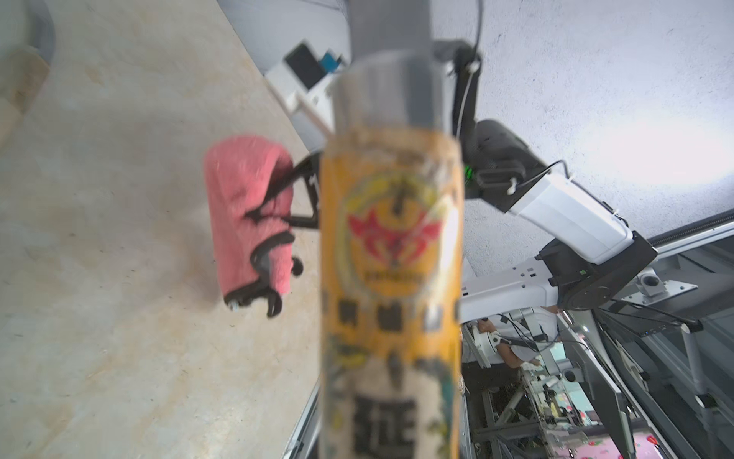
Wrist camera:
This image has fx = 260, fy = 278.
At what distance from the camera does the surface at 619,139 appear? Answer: 53.0 cm or so.
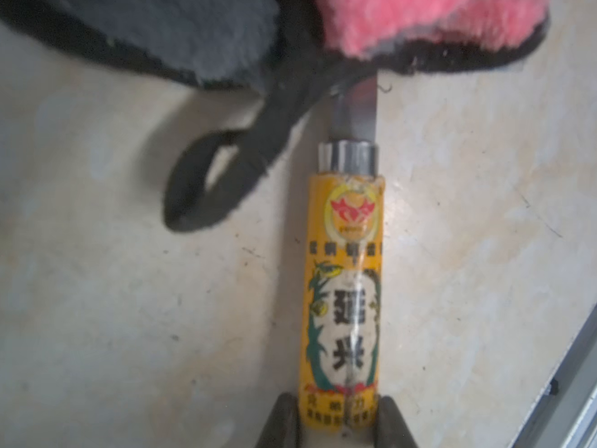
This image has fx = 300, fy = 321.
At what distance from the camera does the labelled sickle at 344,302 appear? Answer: 7.4 cm or so.
